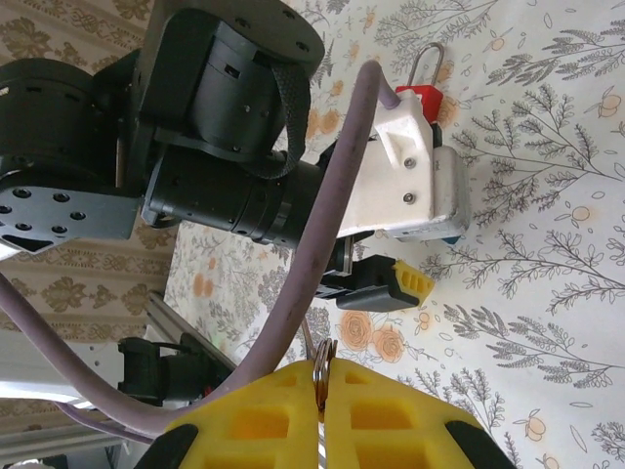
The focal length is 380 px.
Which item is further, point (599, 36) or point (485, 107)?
point (485, 107)

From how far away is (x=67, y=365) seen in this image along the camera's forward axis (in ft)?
0.419

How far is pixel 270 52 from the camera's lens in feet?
0.487

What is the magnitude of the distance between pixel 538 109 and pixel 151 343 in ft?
1.638

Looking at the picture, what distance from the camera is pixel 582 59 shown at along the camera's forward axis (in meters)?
0.245

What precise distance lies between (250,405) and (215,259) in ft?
1.796

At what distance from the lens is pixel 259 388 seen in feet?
0.248

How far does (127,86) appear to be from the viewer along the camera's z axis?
0.659 ft

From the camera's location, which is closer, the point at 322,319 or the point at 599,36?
the point at 599,36

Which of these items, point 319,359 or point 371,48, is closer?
point 319,359

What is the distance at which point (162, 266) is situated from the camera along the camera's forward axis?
0.814m

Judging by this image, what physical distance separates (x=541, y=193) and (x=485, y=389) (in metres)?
0.137

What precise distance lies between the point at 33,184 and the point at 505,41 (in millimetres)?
319

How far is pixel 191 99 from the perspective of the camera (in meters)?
0.166

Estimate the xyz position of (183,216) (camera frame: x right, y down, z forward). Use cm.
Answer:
(-7.3, -1.0, 21.1)

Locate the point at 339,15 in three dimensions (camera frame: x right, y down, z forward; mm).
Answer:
(29, -263, 455)

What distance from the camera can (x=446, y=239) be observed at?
0.292 metres
